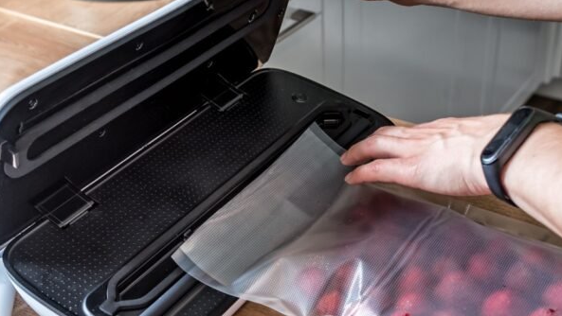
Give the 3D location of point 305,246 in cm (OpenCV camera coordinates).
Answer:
(3, 9, 91)

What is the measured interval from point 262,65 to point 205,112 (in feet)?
0.75

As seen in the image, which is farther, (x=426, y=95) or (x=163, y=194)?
(x=426, y=95)

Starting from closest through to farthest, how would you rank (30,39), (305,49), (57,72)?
(57,72)
(30,39)
(305,49)

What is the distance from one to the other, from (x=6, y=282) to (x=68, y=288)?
79 millimetres

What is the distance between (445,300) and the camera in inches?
32.5

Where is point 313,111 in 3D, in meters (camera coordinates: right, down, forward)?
(0.04, -0.06, 1.09)

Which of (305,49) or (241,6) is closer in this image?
(241,6)

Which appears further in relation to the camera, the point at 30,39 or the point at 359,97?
the point at 359,97

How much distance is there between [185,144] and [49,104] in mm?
253

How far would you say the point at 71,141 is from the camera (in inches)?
34.7

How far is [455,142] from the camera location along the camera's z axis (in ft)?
2.96

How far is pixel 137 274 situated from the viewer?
86cm

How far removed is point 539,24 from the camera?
2.48 m

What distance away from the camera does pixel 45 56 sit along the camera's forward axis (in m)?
1.25

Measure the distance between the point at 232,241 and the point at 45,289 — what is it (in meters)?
0.19

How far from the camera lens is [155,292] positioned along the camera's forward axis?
33.1 inches

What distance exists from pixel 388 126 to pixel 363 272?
250 mm

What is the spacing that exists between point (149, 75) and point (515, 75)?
5.57 feet

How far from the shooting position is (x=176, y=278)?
2.81ft

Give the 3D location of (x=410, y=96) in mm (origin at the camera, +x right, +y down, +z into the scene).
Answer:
(288, -136, 1936)

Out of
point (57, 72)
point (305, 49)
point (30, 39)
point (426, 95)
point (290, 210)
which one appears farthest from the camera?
point (426, 95)

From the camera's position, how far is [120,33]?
2.78 feet
